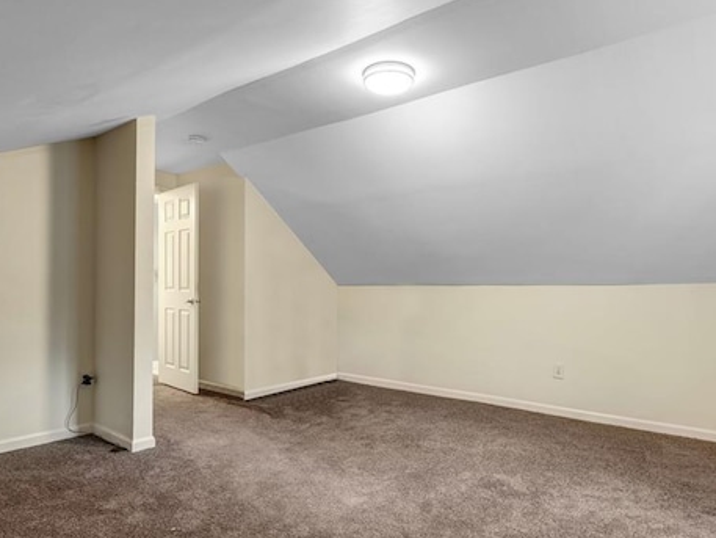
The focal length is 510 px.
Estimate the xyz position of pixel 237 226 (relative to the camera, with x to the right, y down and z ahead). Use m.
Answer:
(-1.10, -0.38, 4.64)

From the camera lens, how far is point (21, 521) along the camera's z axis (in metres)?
2.20

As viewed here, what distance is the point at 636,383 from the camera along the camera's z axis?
379cm

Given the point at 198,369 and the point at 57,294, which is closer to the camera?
the point at 57,294

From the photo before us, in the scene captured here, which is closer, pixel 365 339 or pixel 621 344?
pixel 621 344

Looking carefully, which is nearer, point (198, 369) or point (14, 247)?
point (14, 247)

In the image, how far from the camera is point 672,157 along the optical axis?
2825 mm

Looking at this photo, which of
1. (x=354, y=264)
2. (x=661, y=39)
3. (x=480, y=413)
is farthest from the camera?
(x=354, y=264)

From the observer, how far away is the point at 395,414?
4.11 m

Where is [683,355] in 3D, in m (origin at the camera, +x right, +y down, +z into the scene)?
(2.30, 0.61, 3.61)

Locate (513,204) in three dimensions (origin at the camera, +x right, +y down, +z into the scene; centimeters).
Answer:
(108, -45, 359)

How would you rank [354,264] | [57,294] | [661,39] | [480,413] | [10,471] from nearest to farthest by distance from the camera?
[661,39] < [10,471] < [57,294] < [480,413] < [354,264]

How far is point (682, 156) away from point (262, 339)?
11.5ft

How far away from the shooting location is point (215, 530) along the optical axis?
2.14 metres

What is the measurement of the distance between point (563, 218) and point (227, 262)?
2.90 meters

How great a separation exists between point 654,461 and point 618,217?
1521 mm

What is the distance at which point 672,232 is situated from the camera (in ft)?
10.8

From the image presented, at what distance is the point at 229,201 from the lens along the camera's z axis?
15.5ft

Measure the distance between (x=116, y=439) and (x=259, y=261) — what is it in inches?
78.5

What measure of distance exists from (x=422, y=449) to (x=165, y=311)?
3.04 metres

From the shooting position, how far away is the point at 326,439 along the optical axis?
135 inches

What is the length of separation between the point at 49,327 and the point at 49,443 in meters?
0.75

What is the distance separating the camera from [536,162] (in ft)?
10.4
